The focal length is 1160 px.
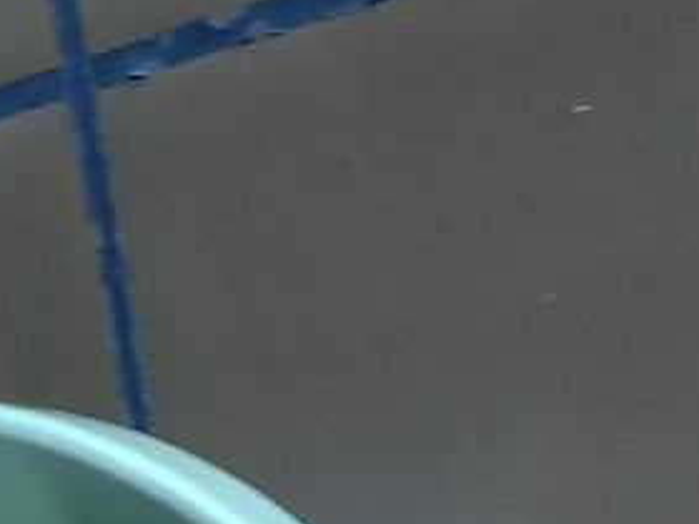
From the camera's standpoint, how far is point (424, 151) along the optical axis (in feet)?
0.934

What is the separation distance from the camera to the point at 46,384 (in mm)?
344

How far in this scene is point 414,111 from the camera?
0.935ft

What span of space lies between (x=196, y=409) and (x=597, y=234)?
0.122m

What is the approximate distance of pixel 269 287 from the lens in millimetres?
307

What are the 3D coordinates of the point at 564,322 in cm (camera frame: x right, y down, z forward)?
(5.1, 1.4, 27.0)

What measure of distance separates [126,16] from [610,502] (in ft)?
0.601

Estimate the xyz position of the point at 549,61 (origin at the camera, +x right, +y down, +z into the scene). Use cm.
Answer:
(4.7, -4.7, 26.9)

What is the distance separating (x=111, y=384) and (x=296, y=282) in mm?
69

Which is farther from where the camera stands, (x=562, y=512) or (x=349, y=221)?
(x=349, y=221)

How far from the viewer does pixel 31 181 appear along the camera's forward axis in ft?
1.124

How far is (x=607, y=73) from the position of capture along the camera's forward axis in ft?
0.861

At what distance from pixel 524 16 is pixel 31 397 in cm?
18.3

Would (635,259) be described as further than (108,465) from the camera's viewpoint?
Yes

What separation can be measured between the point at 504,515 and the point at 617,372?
4.6 cm

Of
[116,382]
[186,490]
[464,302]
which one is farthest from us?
[116,382]

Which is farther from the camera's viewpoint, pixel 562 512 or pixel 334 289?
pixel 334 289

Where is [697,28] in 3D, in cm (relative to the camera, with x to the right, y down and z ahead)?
(7.6, -5.1, 25.3)

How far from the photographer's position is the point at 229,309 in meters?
0.313

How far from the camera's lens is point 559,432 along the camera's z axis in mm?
272

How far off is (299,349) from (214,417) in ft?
0.110

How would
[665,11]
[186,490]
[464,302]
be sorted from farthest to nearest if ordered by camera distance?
1. [464,302]
2. [665,11]
3. [186,490]

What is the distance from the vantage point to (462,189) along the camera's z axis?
11.04 inches
